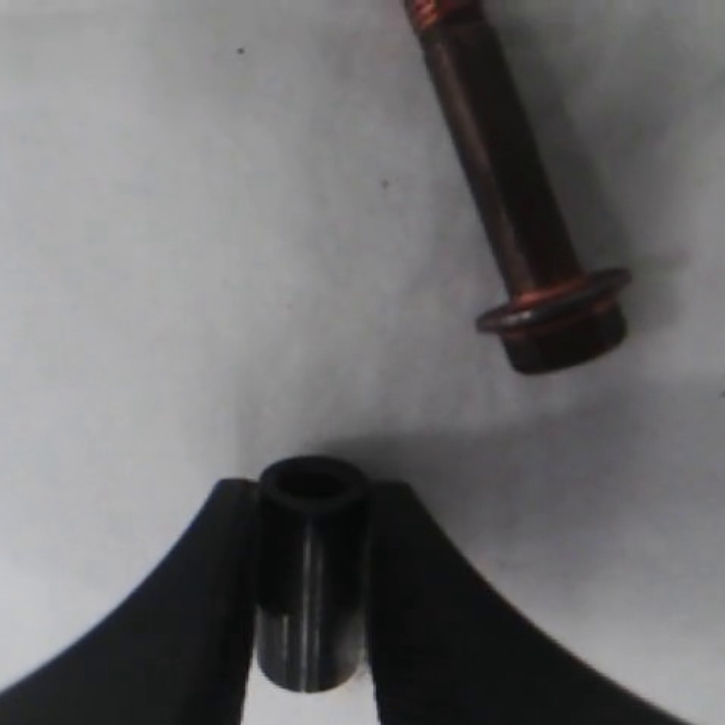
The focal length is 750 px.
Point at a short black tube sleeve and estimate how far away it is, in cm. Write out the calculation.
Pixel: (314, 585)
Endpoints: (308, 692), (315, 456)
Apparent size = sqrt((315 - 308)**2 + (692 - 456)**2) = 236 px
True size ~ 3.5 cm
Depth = focal length * true size / apparent size = 750 * 3.5 / 236 = 11.1 cm
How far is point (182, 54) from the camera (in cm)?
12.1
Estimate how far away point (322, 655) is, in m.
0.112
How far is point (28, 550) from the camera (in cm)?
15.9
